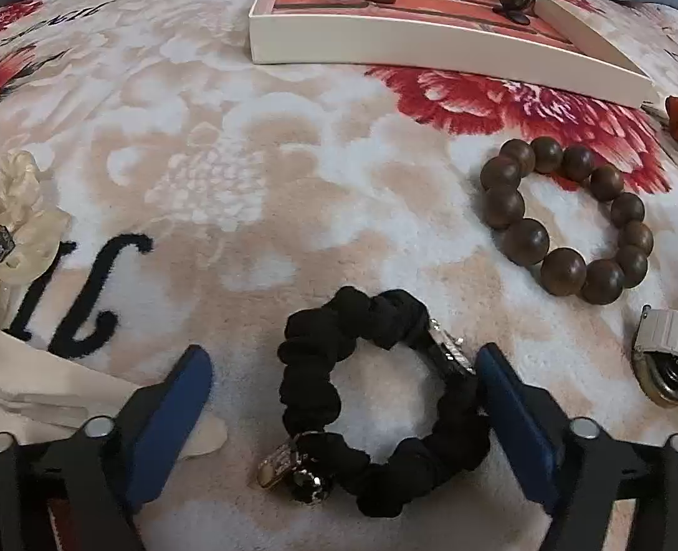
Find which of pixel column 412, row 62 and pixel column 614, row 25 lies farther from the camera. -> pixel column 614, row 25
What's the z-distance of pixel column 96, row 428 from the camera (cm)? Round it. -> 7
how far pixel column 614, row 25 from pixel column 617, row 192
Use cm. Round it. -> 56
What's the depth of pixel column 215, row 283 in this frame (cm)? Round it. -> 13
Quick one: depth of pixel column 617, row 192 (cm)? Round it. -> 16
